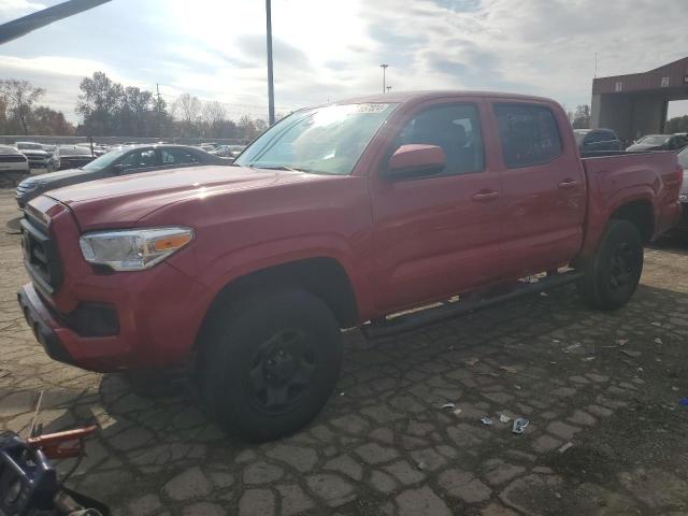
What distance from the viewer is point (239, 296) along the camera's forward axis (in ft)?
9.05

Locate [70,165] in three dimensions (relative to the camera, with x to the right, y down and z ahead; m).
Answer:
(-10.31, -3.50, 19.80)

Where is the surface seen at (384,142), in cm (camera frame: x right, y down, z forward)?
(25, -71, 324)

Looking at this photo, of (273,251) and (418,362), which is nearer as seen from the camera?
(273,251)

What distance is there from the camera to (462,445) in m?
2.89

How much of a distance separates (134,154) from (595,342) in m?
9.48

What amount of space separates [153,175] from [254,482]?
2.02m

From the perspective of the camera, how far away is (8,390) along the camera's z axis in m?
3.54

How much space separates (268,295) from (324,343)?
443 millimetres

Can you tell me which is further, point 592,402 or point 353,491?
point 592,402

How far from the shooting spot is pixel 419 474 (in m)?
2.63

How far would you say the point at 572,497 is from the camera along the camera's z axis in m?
2.45

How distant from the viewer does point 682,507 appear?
7.81 feet

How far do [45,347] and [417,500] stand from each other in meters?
1.92

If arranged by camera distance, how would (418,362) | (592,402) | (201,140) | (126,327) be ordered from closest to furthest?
(126,327)
(592,402)
(418,362)
(201,140)

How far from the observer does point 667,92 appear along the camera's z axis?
1580 inches

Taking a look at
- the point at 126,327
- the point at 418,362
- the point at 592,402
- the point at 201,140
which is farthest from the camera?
the point at 201,140

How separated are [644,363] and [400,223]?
7.46 feet

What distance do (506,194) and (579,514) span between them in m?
2.24

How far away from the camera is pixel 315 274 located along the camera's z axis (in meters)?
3.08

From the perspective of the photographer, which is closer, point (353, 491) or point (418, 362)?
point (353, 491)

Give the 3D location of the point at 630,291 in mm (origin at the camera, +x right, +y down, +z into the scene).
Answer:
(2827, 334, 5184)

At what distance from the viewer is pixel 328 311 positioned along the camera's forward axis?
117 inches
